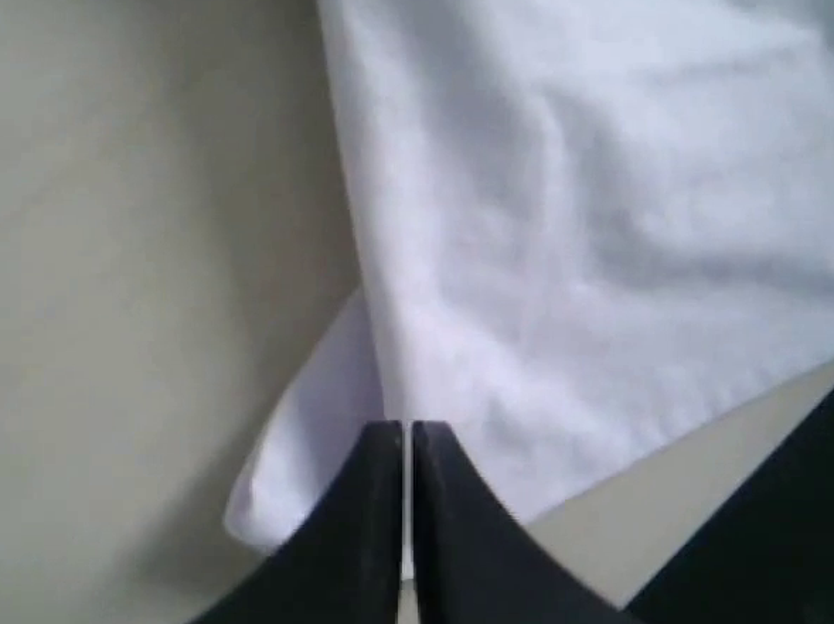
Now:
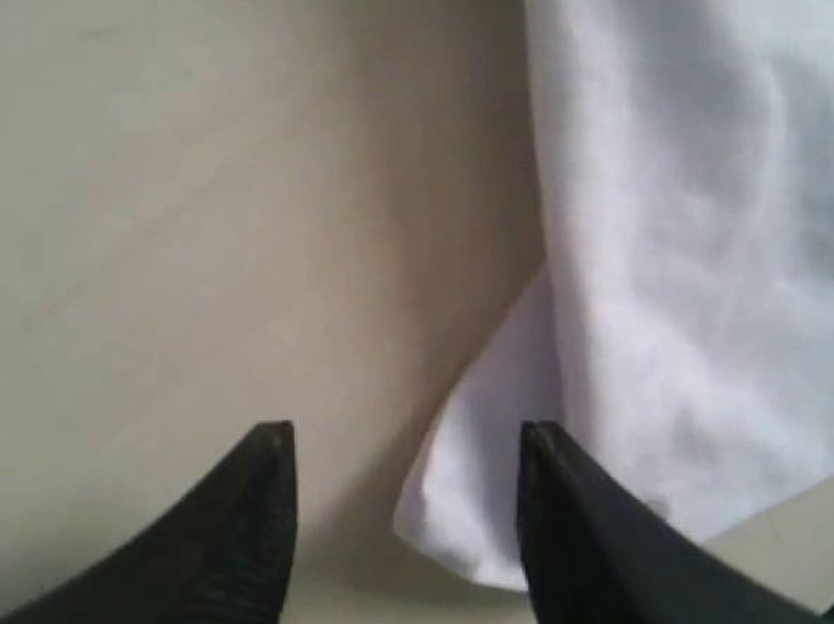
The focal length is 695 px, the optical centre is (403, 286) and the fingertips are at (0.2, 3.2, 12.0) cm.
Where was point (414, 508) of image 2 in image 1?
[244, 507]
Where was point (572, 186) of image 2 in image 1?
[375, 202]
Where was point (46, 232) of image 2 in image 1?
out of view
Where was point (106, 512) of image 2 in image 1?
out of view
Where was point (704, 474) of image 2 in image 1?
[518, 462]
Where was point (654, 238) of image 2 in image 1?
[457, 250]
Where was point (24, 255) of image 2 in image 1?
out of view
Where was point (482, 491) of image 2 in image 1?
[310, 486]
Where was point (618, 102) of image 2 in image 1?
[412, 128]
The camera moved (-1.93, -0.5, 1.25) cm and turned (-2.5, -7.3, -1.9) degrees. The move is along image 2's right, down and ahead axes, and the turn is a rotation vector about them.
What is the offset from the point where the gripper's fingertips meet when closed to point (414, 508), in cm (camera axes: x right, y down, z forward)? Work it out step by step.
In image 1: (244, 507)
Lens distortion: small
Without the rotation = (244, 507) rotated by (2.5, 7.3, 1.9) degrees = (330, 466)
Parallax in x = 330 - 414 = -84 px
Pixels from centre = 330 - 403 = -73 px
Depth = (focal length * move right - pixels from centre * move ahead) / parallax = (695 * (-1.93) - (-73) * 1.25) / (-84) = (-1341.35 - (-91.25)) / (-84) = -1250.1 / (-84) = 14.9 cm
Right of the camera = (x - centre x) * depth / focal length = (414 - 403) * 14.9 / 695 = 0.2 cm
Down from the camera = (y - centre y) * depth / focal length = (508 - 286) * 14.9 / 695 = 4.8 cm
From the fingertips = (right, down, depth) - fingertips = (0.2, 4.8, 14.9) - (0.2, 3.2, 12.0) = (0.0, 1.6, 2.9) cm
Between the fingers? no
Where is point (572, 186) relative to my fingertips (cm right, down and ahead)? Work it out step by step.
In image 1: (375, 202)
Lens distortion: small
Without the rotation = (375, 202) rotated by (2.5, 7.3, 1.9) degrees = (467, 171)
Parallax in x = 467 - 572 = -105 px
Pixels from centre = 467 - 403 = 64 px
Depth = (focal length * move right - pixels from centre * move ahead) / parallax = (695 * (-1.93) - 64 * 1.25) / (-105) = (-1341.35 - 80) / (-105) = -1421.35 / (-105) = 13.5 cm
Right of the camera = (x - centre x) * depth / focal length = (572 - 403) * 13.5 / 695 = 3.3 cm
Down from the camera = (y - centre y) * depth / focal length = (186 - 286) * 13.5 / 695 = -1.9 cm
From the fingertips = (right, down, depth) - fingertips = (3.3, -1.9, 13.5) - (0.2, 3.2, 12.0) = (3.1, -5.1, 1.5) cm
Between the fingers? no
